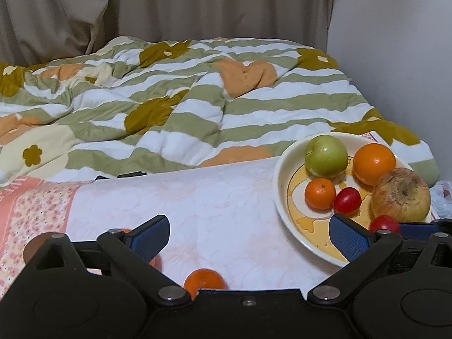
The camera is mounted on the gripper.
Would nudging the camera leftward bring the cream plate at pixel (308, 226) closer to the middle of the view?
no
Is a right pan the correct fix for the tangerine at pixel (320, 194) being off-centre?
yes
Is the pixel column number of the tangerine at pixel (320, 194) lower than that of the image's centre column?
no
